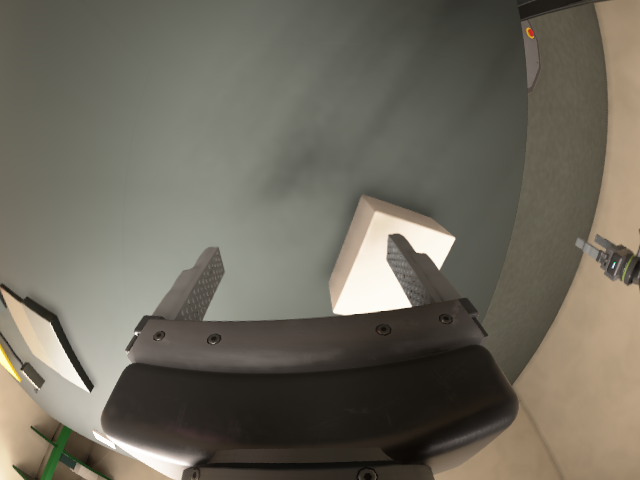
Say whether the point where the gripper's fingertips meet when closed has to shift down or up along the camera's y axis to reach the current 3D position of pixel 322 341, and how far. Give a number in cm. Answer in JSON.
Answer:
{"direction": "down", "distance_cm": 1.9}

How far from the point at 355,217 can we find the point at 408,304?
0.313 feet

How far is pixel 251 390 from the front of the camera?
51 mm

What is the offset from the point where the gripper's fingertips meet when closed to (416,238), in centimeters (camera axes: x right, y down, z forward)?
(8.8, -1.0, 2.9)

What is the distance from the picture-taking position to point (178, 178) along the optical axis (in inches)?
8.20

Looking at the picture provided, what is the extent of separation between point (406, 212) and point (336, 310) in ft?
0.352

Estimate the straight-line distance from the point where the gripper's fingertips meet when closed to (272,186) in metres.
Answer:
0.085

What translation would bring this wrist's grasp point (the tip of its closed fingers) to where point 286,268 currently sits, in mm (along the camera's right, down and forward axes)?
(-23, 20, 91)

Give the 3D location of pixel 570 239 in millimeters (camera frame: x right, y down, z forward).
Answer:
(1862, -4, 1214)

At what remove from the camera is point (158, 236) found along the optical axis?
23.1cm

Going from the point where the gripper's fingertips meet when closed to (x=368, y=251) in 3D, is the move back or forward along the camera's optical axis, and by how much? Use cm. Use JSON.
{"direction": "forward", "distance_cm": 3.1}

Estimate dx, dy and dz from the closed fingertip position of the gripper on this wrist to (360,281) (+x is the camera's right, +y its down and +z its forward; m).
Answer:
(0.044, 0.025, 0.042)

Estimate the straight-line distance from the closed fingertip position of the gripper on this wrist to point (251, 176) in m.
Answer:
0.096

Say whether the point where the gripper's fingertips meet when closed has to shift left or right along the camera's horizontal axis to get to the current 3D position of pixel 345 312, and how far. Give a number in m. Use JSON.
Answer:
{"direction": "right", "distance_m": 0.034}

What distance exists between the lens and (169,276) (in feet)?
0.826

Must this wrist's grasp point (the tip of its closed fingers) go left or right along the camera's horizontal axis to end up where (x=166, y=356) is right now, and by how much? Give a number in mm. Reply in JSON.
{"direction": "left", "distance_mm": 35}

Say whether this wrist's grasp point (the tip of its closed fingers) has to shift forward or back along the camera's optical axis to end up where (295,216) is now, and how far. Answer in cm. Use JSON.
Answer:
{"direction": "forward", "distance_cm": 6.8}

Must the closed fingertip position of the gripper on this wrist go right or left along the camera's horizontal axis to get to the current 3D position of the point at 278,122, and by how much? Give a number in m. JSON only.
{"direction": "left", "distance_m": 0.024}

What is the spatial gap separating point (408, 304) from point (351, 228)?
0.089 m

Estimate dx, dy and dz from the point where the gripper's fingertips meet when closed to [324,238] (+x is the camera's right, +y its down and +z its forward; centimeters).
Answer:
(1.5, -1.0, 7.9)
